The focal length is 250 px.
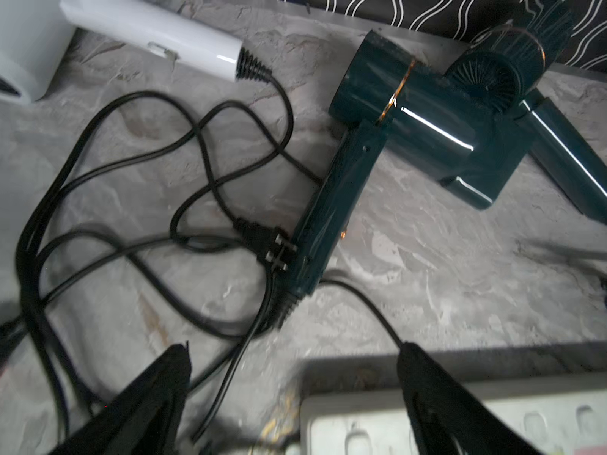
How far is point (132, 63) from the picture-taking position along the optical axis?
8.46 inches

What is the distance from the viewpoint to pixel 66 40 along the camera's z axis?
0.191 meters

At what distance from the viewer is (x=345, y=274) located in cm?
21.1

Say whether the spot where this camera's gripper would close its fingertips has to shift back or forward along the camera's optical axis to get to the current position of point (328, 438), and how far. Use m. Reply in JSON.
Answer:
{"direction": "forward", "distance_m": 0.063}

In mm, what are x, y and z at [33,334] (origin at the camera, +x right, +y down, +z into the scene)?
(-163, 60, 151)

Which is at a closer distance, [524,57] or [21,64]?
[21,64]

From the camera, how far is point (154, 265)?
0.188 m

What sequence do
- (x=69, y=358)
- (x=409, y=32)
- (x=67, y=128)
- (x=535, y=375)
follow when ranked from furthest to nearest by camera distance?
1. (x=409, y=32)
2. (x=535, y=375)
3. (x=67, y=128)
4. (x=69, y=358)

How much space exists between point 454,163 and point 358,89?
9.5cm

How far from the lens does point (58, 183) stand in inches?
7.05

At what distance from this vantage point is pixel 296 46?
0.814 feet

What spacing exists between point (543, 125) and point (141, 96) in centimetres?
36.0

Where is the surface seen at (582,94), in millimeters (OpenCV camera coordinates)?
(332, -149, 307)

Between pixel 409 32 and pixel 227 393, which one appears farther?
pixel 409 32

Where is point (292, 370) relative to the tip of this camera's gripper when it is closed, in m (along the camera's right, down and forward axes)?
(-0.005, 0.051, 0.093)

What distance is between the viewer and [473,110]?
7.56 inches

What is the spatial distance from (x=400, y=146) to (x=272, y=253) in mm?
136

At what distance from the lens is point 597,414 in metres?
0.192

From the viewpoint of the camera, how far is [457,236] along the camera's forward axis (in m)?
0.237

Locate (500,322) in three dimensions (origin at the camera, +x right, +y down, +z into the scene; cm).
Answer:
(16.8, 7.5, 22.7)

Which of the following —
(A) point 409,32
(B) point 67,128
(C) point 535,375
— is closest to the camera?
(B) point 67,128

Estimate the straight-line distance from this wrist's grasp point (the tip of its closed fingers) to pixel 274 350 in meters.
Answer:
0.103

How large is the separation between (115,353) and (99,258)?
0.064 m

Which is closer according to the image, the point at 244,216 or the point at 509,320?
the point at 244,216

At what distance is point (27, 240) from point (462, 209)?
0.342 metres

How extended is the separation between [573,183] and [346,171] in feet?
0.769

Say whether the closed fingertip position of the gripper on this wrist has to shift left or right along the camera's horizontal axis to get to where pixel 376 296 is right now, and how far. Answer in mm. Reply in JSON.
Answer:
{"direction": "right", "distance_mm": 62}
